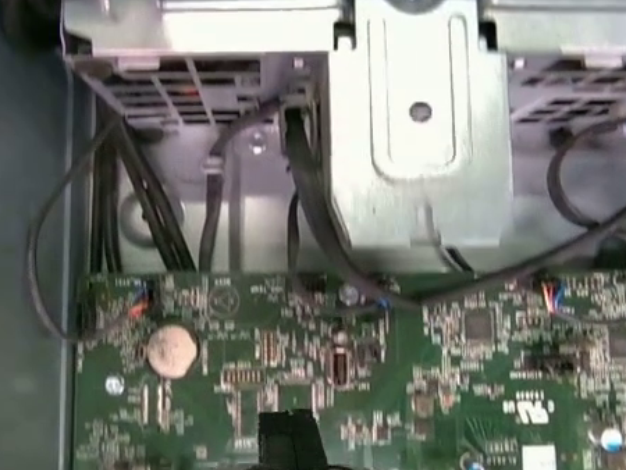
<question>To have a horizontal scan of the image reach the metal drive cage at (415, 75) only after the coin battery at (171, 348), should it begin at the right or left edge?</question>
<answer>left</answer>
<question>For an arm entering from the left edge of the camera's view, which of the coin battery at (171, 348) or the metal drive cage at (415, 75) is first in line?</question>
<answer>the coin battery</answer>
